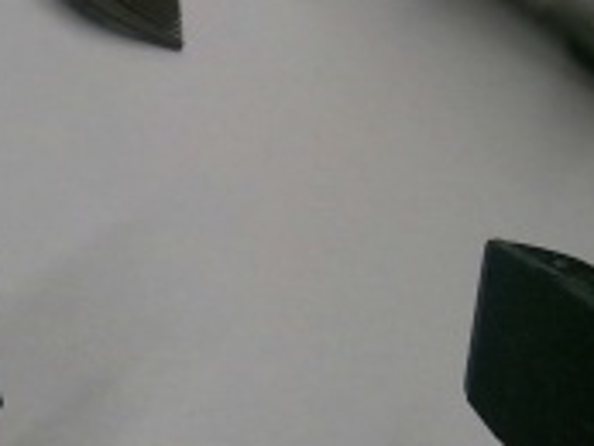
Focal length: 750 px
Under 30 cm from the camera, point (396, 214)? (yes/no) Yes.
How far off is point (475, 114) from whoever took this picture? 28.5 cm.
how far is point (70, 413) from point (396, 214) in real life 12.2 cm.
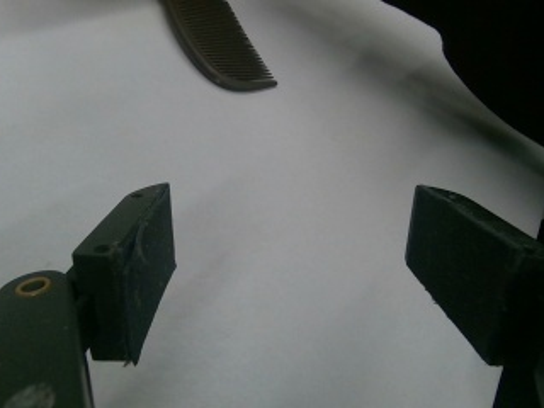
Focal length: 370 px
Under 8 cm from the camera, point (56, 77)? (yes/no) No.
How far off is point (325, 281) from whoever took this picture? 18.0 cm.
how far is point (56, 77) from point (379, 254) in real life 18.9 cm.
